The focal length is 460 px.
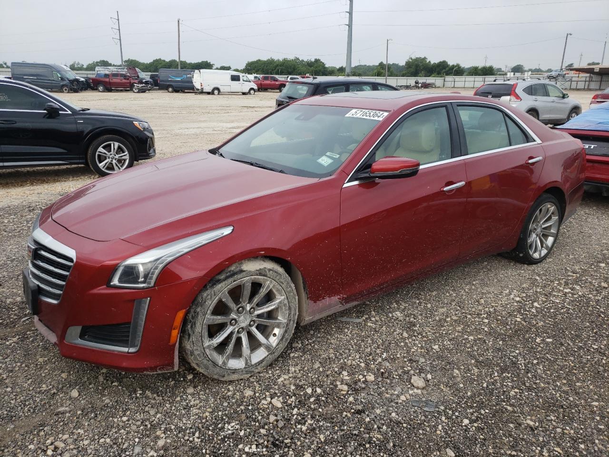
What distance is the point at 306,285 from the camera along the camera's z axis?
288 cm

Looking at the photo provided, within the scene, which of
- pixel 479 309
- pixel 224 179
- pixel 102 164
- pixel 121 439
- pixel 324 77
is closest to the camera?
pixel 121 439

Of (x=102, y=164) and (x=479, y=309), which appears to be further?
(x=102, y=164)

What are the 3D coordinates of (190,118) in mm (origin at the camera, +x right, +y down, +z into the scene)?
(-4494, -4326, 18188)

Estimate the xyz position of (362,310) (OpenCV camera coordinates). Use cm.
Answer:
(46, 64, 362)

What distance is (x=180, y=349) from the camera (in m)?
2.56

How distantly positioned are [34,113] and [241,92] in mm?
33367

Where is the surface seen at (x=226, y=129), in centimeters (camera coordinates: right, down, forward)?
(-246, -310, 1456)

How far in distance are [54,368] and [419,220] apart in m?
2.56

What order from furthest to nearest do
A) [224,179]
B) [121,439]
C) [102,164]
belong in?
1. [102,164]
2. [224,179]
3. [121,439]

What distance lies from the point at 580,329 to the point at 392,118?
2.07 metres

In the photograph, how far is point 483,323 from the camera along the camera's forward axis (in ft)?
11.3

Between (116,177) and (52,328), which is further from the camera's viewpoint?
(116,177)

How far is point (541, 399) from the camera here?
8.66ft

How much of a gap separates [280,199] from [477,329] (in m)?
1.78

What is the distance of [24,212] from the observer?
19.2 feet

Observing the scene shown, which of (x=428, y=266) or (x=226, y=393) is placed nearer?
(x=226, y=393)

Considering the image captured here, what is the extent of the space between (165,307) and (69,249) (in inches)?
24.4

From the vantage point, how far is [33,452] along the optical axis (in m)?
2.21

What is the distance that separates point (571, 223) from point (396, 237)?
3841 millimetres

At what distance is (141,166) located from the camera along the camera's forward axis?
3.77 meters

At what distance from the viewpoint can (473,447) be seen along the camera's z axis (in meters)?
2.29

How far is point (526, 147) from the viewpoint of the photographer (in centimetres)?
412
